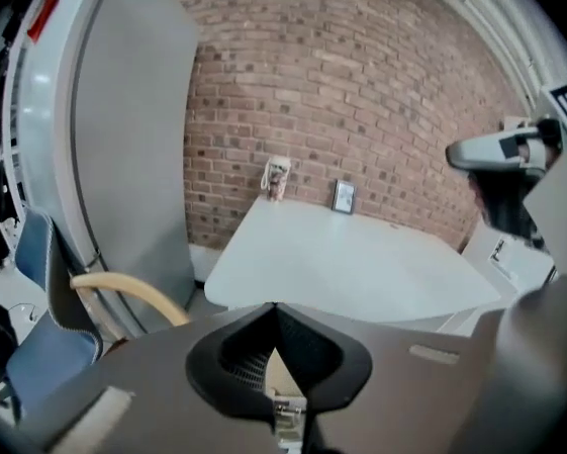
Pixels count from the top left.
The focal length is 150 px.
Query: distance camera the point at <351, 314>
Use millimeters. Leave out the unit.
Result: 226
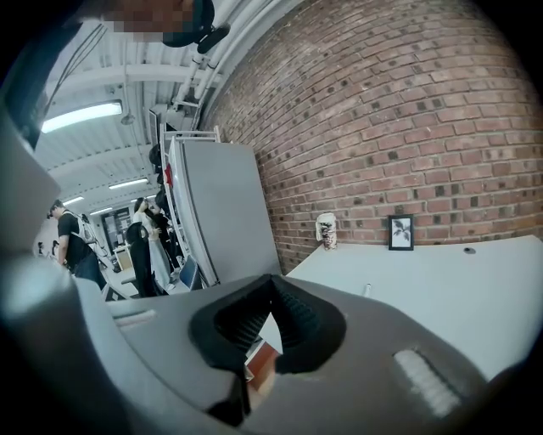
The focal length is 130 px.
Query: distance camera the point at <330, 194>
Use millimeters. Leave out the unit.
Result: 644
